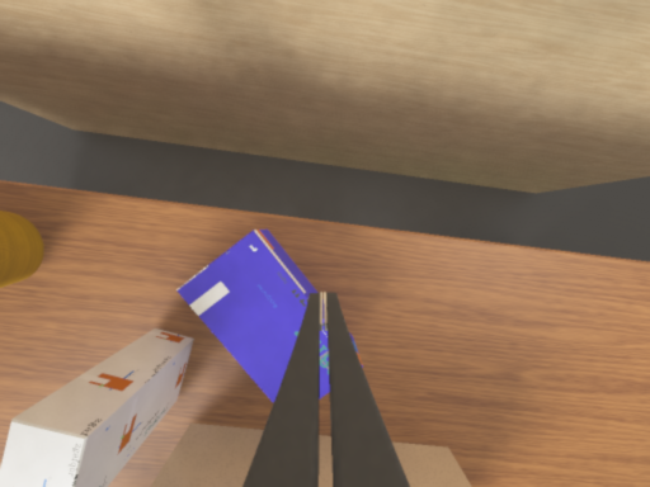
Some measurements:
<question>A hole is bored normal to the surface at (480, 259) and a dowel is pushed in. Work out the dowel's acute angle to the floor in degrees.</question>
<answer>90</answer>
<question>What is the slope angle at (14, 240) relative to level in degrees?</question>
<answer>80</answer>
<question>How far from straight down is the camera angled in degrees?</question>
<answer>5</answer>
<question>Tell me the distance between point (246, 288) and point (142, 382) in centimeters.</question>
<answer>9.1</answer>
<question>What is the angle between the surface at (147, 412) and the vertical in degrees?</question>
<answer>0</answer>
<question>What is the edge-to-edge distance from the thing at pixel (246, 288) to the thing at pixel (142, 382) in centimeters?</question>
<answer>4.8</answer>
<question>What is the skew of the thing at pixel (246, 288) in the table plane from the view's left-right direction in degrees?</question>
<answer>52</answer>
